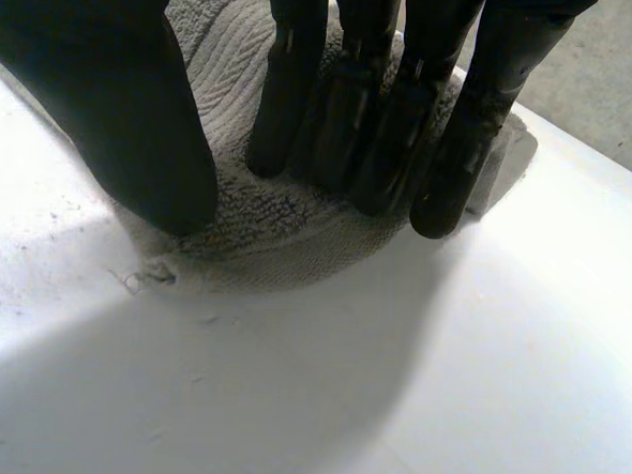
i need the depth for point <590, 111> About 50.3 centimetres.
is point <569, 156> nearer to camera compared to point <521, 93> Yes.
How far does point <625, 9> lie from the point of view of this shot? About 45.7 centimetres.
